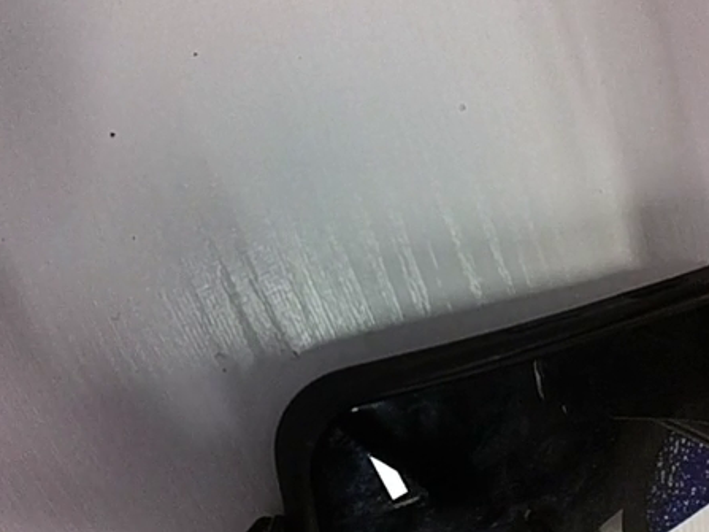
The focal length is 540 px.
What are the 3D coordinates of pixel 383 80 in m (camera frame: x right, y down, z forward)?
(0.005, -0.033, 0.093)

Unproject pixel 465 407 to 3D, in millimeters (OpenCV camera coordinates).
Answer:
(21, 26, 97)

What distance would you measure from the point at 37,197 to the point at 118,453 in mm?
44

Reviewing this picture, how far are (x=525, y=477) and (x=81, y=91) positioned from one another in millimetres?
112

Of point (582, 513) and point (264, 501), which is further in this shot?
point (582, 513)

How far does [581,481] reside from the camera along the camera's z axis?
11.6cm

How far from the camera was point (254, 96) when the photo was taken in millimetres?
85

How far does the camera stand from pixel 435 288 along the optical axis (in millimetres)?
103

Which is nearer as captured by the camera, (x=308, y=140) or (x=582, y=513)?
(x=308, y=140)

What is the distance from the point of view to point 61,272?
77 millimetres

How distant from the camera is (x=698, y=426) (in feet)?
0.440

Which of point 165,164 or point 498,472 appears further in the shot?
point 498,472

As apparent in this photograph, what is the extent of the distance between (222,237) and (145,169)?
1.7 cm

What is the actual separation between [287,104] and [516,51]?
5.1 cm

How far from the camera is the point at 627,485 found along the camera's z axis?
0.125 m

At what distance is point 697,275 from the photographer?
132mm

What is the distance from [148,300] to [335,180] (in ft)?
0.123

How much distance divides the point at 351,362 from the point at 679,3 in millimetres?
135

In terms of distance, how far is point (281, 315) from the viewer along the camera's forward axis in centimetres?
9.2

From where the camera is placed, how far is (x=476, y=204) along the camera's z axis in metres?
0.104

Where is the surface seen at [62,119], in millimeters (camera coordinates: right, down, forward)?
(-46, -22, 74)
